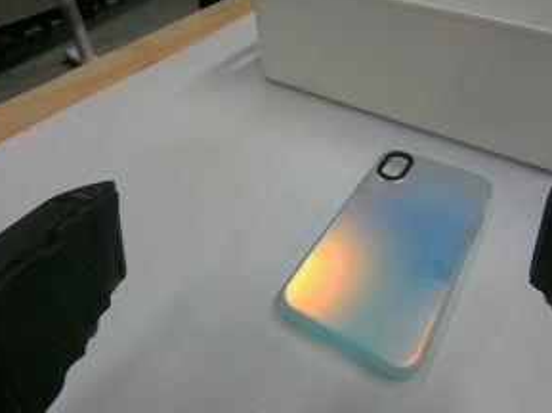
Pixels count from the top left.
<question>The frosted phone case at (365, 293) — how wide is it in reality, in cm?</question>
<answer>Something like 7.4cm.</answer>
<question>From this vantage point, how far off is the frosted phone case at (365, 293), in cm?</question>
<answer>Maybe 21.5cm.</answer>
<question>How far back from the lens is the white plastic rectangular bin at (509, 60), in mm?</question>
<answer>Maybe 247mm.</answer>
